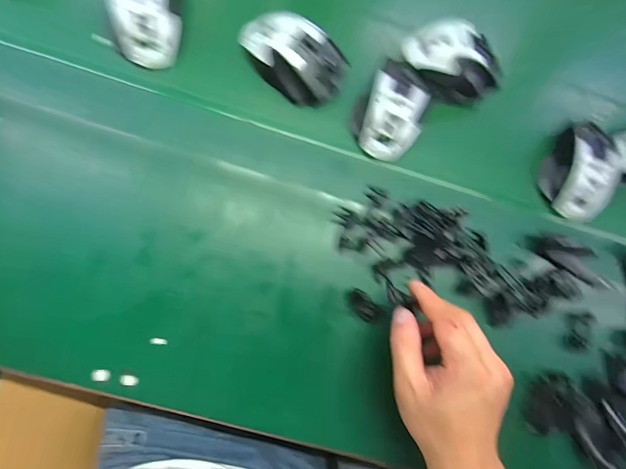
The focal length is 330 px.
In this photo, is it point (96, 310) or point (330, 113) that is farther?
point (330, 113)

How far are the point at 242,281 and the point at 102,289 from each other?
0.452ft

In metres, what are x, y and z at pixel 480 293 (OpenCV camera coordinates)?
(0.171, 0.062, 0.349)

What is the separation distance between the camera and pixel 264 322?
1.073 feet

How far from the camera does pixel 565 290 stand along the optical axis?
36.6 cm

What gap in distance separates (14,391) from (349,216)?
47.3cm

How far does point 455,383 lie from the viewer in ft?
0.840

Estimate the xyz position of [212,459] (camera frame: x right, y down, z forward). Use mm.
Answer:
(-115, 256, 357)

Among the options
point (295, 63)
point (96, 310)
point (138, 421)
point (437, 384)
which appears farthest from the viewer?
point (138, 421)

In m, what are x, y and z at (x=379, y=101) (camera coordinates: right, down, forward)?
(0.068, -0.138, 0.359)

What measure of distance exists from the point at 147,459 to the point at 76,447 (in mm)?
127

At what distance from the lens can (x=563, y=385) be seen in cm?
35.1

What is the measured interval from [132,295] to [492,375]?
0.326m

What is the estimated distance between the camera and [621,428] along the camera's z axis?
351 mm

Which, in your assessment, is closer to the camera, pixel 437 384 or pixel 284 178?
pixel 437 384

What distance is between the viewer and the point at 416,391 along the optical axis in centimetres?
27.0

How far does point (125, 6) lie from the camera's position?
1.077 feet

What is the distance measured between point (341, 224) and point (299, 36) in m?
0.198

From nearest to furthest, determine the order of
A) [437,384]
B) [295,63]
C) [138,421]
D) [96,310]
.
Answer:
[437,384]
[96,310]
[295,63]
[138,421]

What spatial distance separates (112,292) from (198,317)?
8.9 centimetres

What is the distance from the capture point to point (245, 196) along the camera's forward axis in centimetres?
34.4

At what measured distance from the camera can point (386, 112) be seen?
0.362 meters
